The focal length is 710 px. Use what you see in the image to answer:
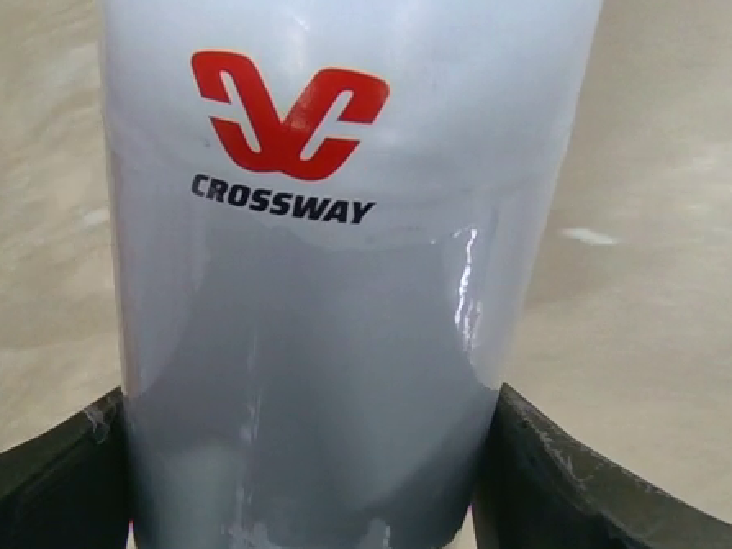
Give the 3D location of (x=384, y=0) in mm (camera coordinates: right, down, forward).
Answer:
(2, -28, 73)

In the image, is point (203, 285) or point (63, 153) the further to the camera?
point (63, 153)

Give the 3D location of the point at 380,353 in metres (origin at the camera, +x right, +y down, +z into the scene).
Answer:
(0.002, 0.011, 0.096)

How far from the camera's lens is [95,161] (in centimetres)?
15.8

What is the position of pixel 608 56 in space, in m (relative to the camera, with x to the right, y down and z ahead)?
(0.047, -0.042, 0.136)

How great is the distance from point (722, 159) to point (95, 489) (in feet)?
0.44

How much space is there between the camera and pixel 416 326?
97 mm

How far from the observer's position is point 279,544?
0.10 m

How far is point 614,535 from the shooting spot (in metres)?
0.08

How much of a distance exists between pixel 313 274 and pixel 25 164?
10.3cm

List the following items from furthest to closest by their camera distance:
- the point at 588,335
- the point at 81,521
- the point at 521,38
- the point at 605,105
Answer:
the point at 588,335
the point at 605,105
the point at 81,521
the point at 521,38

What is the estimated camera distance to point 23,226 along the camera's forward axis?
0.17m

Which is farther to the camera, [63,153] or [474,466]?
[63,153]

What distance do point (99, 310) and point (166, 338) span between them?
0.281 ft

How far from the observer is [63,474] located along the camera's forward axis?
0.10m

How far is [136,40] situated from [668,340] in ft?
0.43

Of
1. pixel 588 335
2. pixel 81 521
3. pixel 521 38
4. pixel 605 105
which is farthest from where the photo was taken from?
pixel 588 335

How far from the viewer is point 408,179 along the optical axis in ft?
0.28

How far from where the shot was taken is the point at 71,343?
0.18 m

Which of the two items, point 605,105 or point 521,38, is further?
point 605,105

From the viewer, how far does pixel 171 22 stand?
7.7 cm
